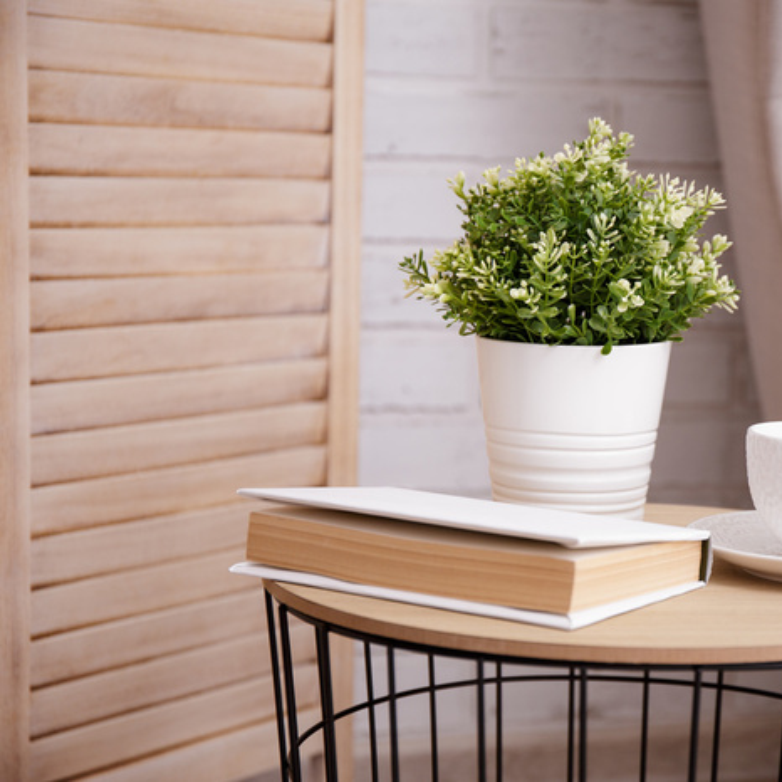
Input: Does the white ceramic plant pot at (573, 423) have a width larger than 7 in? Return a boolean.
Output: false
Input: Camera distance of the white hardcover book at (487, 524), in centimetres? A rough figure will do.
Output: 88 cm
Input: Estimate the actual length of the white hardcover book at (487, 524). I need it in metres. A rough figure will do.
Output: 0.25 m
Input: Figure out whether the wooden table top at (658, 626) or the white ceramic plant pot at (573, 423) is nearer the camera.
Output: the wooden table top
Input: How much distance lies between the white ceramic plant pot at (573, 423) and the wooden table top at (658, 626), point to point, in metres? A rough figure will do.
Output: 0.19 m
